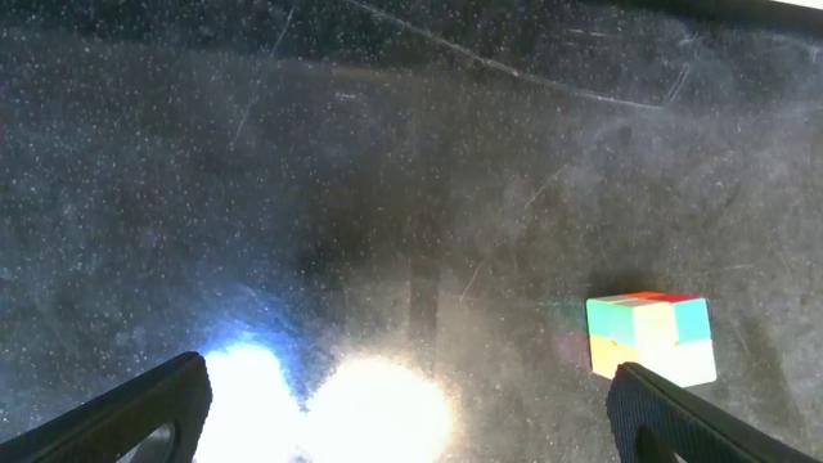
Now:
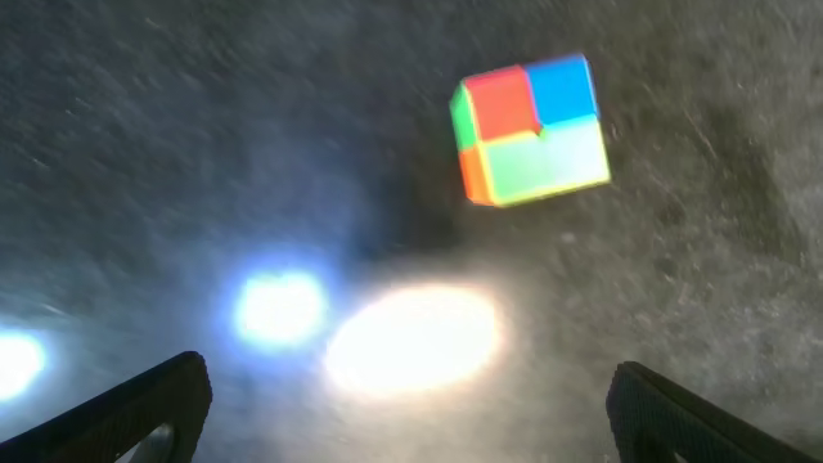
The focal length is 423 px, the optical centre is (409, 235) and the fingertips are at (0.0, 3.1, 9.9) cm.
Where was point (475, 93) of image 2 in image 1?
[636, 310]
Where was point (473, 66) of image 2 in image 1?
[602, 271]
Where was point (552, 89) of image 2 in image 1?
[685, 316]
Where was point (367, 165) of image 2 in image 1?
[524, 335]
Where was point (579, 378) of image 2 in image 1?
out of view
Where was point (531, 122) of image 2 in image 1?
[673, 339]
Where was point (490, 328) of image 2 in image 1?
out of view
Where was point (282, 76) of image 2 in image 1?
[472, 262]
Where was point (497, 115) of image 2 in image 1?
[650, 328]
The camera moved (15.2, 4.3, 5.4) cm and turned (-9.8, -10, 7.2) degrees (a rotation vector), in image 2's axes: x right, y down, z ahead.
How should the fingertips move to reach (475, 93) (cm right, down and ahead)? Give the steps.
Same point in image 1: (636, 310)
Lens distortion: small
With the camera's turn undone = (636, 310) rotated by (9.8, 10, -7.2) degrees = (743, 204)
Shift in x = 743 - 475 = 268 px
Pixels from centre = 743 - 409 = 334 px
Depth = (focal length · move right - pixels from centre · move ahead) / shift = (423 · 15.2 - 334 · 5.4) / 268 = (6429.6 - 1803.6) / 268 = 4626 / 268 = 17.3 cm
Right of the camera = (x - centre x) · depth / focal length = (475 - 409) · 17.3 / 423 = 2.7 cm
Down from the camera = (y - centre y) · depth / focal length = (93 - 235) · 17.3 / 423 = -5.8 cm
Offset = (right, down, depth) - fingertips = (2.7, -5.8, 17.3) - (0.0, 3.1, 9.9) = (2.7, -8.9, 7.4) cm
Between the fingers? no
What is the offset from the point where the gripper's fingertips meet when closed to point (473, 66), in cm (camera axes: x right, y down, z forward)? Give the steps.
Same point in image 1: (602, 271)
Lens distortion: small
With the camera's turn undone = (602, 271) rotated by (9.8, 10, -7.2) degrees = (700, 166)
Shift in x = 700 - 473 = 227 px
Pixels from centre = 700 - 409 = 291 px
Depth = (focal length · move right - pixels from centre · move ahead) / shift = (423 · 15.2 - 291 · 5.4) / 227 = (6429.6 - 1571.4) / 227 = 4858.2 / 227 = 21.4 cm
Right of the camera = (x - centre x) · depth / focal length = (473 - 409) · 21.4 / 423 = 3.2 cm
Down from the camera = (y - centre y) · depth / focal length = (66 - 235) · 21.4 / 423 = -8.5 cm
Offset = (right, down, depth) - fingertips = (3.2, -8.5, 21.4) - (0.0, 3.1, 9.9) = (3.2, -11.6, 11.5) cm
Between the fingers? no
